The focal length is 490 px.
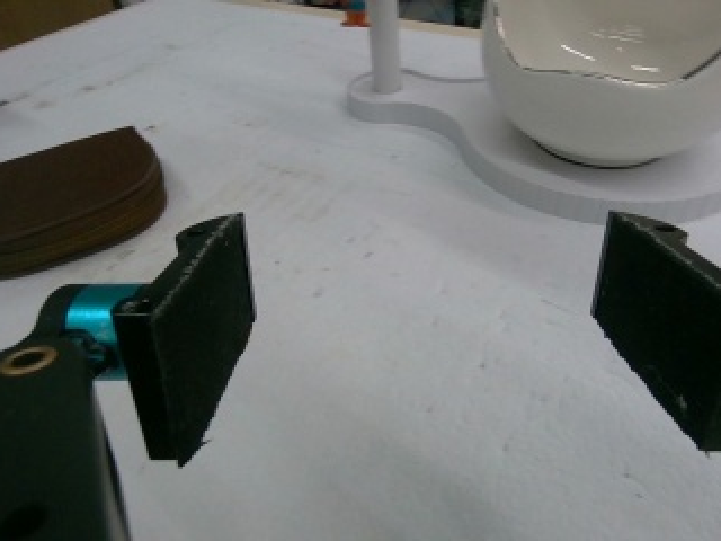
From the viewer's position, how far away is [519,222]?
24.3cm

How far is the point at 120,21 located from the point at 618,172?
22.39 inches

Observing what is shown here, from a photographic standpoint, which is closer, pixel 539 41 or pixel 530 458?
pixel 530 458

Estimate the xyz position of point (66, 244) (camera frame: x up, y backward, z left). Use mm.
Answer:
(13, -245, 143)

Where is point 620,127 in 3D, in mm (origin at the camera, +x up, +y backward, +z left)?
(63, -209, -115)

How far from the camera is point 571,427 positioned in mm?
164

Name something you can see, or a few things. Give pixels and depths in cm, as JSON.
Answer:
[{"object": "pouch", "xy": [48, 213], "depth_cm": 24.4}]

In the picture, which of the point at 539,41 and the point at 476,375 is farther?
the point at 539,41

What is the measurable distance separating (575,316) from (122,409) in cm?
18.2

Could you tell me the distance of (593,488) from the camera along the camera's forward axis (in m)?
0.149

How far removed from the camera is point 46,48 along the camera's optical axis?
0.517 m

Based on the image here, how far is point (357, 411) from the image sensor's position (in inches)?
7.00

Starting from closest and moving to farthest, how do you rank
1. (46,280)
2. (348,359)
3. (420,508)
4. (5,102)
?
(420,508)
(348,359)
(46,280)
(5,102)

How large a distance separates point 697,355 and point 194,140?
1.069 feet

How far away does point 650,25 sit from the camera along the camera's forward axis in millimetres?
267

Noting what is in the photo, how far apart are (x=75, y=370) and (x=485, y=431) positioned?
136 mm

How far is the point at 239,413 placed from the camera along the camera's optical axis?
0.599 ft

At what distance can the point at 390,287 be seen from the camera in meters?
0.220
